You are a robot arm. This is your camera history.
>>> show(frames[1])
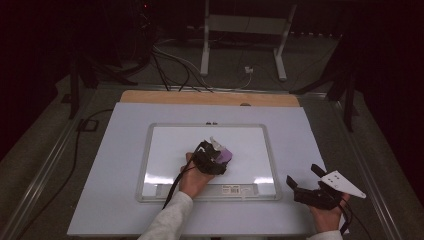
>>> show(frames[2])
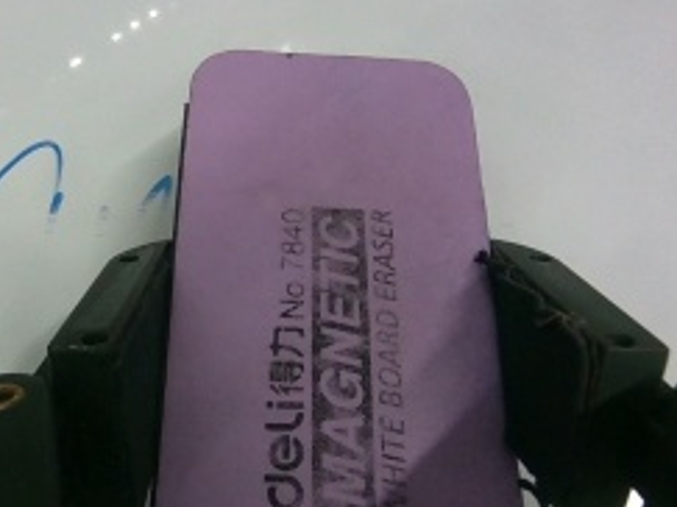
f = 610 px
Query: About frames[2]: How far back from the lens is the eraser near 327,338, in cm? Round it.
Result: 8
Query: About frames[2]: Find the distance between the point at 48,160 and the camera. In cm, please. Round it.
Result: 13
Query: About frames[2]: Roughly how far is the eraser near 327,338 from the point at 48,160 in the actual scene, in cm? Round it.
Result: 9
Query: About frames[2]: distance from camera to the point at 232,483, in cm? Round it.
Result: 7
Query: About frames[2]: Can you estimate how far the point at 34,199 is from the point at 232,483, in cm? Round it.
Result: 8
